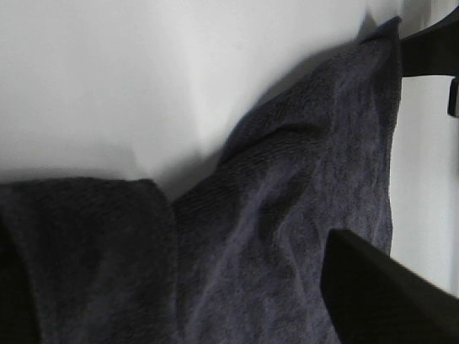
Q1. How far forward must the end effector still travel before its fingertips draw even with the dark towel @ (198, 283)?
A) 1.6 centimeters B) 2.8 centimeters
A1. B

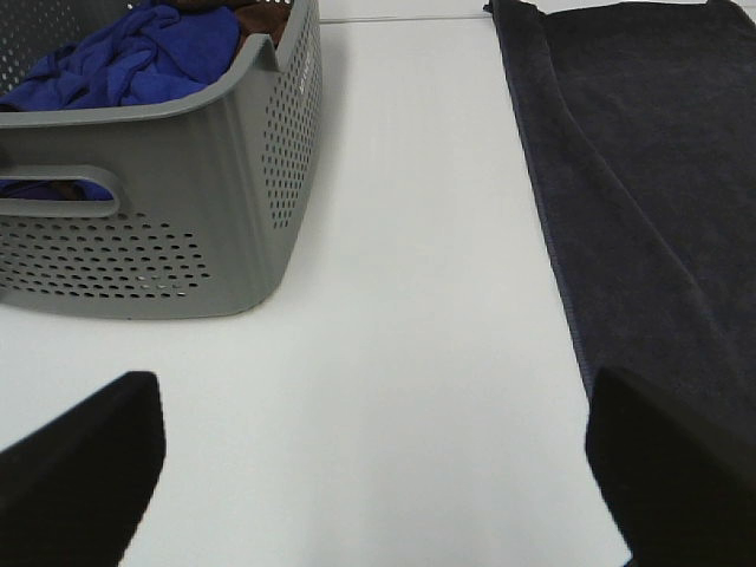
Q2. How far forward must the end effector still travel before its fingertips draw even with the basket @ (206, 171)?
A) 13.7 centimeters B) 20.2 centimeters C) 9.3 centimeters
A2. B

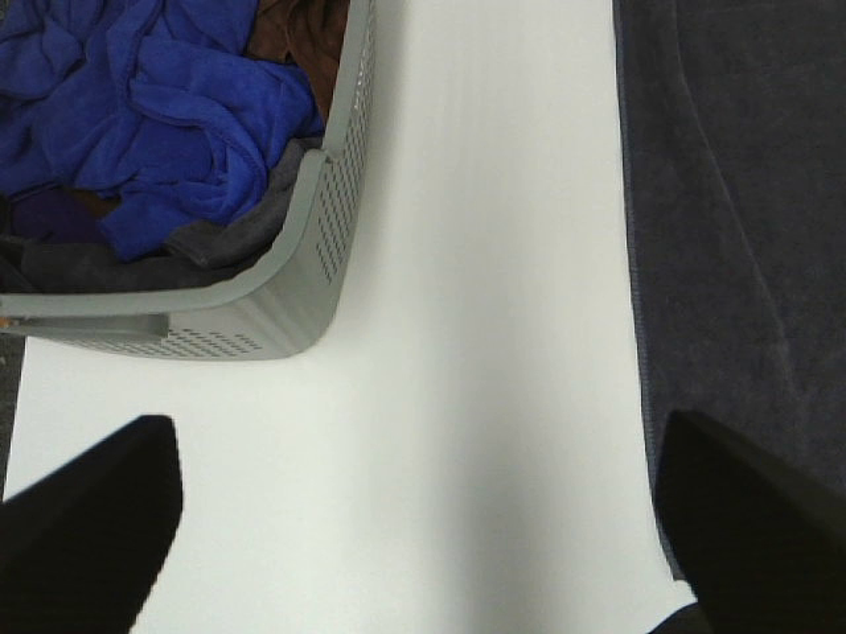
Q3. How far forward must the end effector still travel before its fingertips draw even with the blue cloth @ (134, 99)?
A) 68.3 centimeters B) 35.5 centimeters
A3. B

